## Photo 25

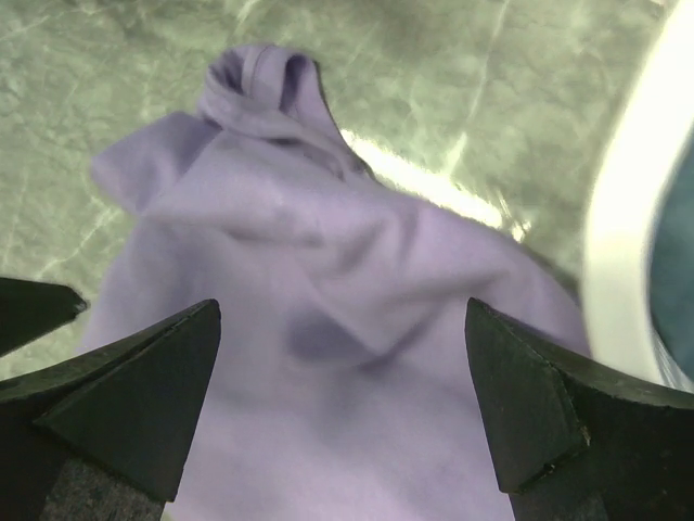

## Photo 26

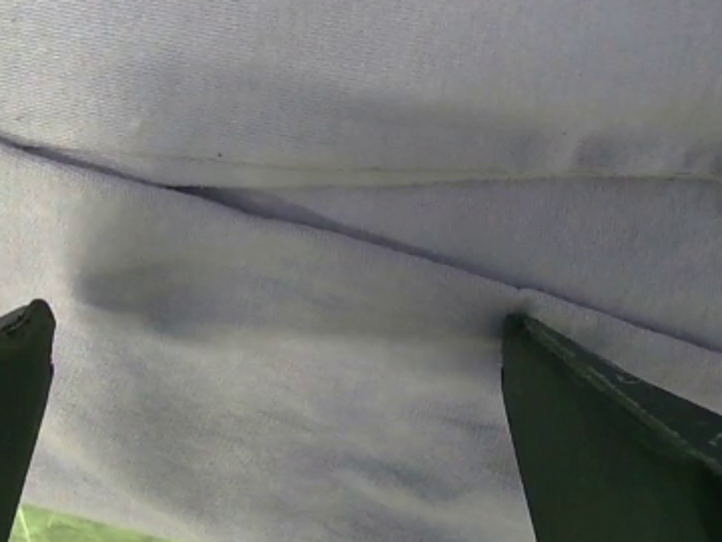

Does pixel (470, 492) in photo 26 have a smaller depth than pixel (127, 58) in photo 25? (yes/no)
yes
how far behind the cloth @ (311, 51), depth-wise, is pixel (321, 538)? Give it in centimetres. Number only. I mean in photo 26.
5.8
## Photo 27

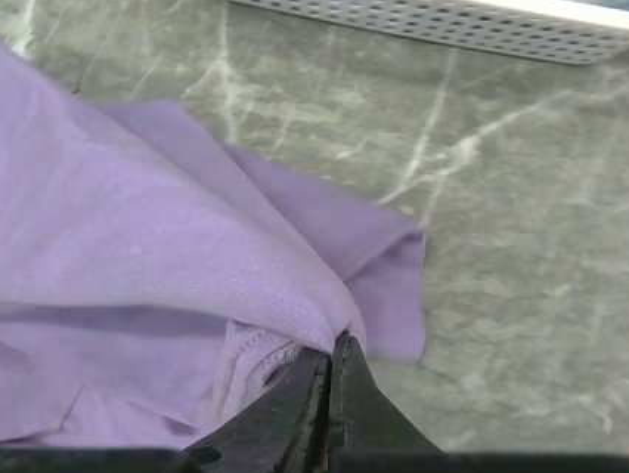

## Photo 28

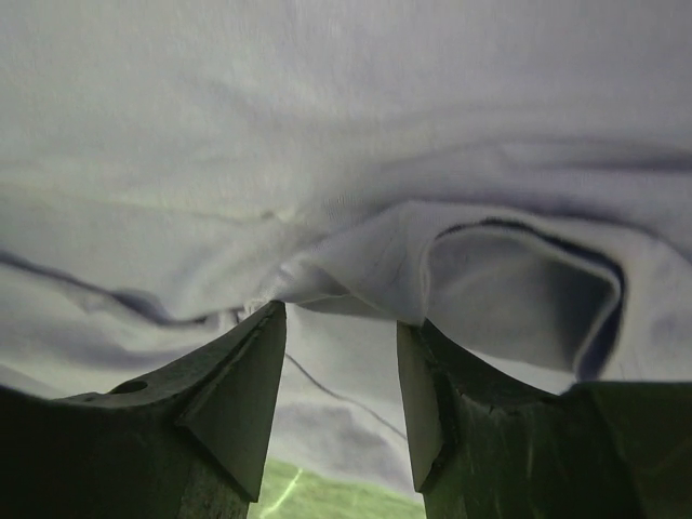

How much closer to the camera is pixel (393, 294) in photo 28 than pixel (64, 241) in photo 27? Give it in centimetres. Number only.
12.1
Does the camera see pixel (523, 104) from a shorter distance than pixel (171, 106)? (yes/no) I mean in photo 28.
yes
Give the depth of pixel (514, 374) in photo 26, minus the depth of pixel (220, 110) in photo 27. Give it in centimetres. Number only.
-20.1
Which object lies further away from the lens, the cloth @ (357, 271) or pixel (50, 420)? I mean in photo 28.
cloth @ (357, 271)
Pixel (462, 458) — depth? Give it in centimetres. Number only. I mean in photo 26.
17.3
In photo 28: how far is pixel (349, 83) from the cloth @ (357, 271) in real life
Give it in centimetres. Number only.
5.7
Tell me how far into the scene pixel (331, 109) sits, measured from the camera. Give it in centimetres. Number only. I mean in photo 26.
13.8
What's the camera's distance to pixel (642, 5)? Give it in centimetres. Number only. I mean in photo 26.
12.2
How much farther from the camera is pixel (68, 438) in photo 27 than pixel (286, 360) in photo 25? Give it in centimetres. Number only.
8.8
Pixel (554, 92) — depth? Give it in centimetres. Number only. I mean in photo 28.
10.9
